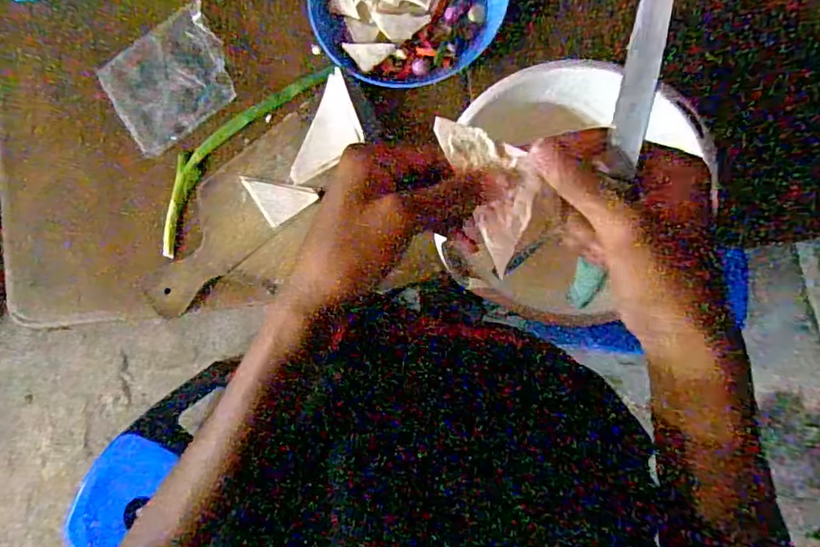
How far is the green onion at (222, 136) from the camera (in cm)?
66.3
